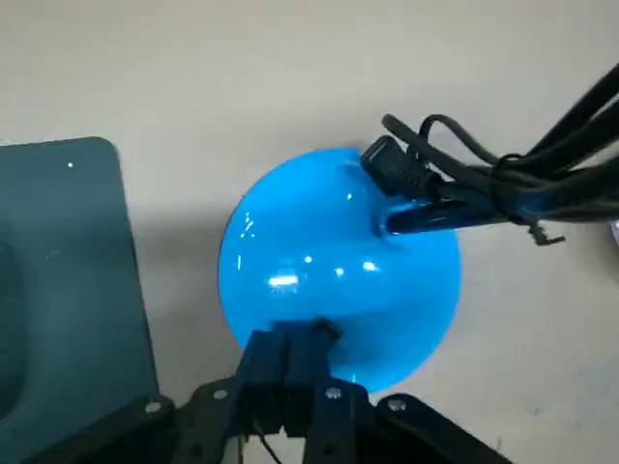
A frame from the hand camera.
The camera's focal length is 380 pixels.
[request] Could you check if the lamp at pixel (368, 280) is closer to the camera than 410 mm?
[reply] yes
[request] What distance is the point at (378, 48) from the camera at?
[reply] about 223 mm
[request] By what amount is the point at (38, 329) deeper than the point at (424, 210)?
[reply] about 26 mm
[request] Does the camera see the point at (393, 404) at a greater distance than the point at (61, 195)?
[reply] no
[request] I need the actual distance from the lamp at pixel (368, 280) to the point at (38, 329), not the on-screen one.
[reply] about 172 mm
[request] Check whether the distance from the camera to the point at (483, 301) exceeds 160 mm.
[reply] yes
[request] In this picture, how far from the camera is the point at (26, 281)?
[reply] about 184 mm
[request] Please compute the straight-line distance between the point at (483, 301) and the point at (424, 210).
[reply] about 109 mm
